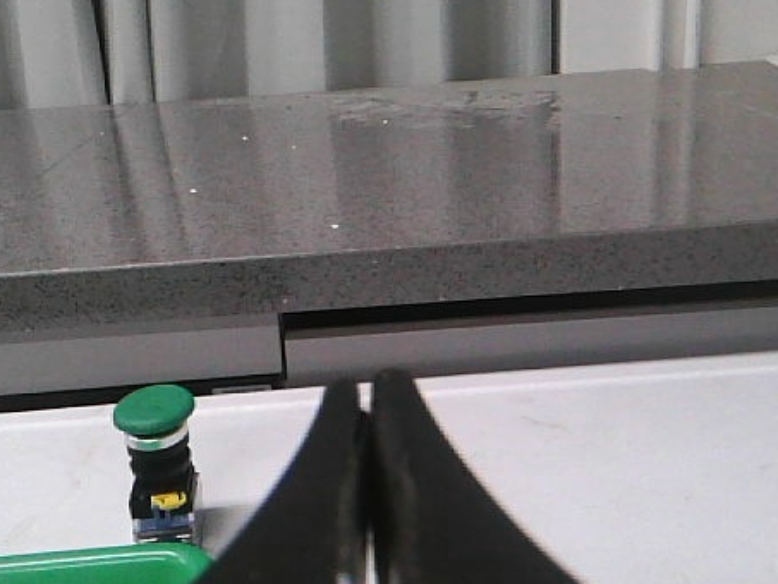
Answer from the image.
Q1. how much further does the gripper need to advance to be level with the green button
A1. 242 mm

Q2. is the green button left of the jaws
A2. yes

